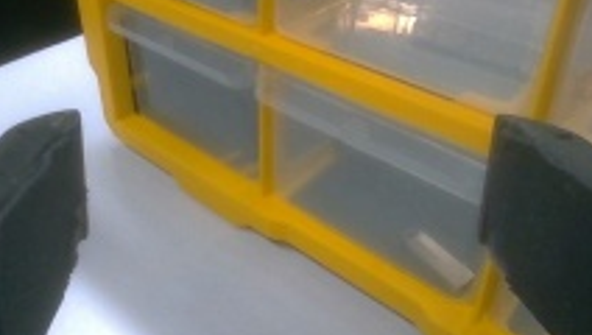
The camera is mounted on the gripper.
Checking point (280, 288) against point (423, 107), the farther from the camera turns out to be point (280, 288).
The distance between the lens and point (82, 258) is 32.4 centimeters.
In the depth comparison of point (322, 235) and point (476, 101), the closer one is point (476, 101).
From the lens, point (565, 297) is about 8.9 centimeters away.
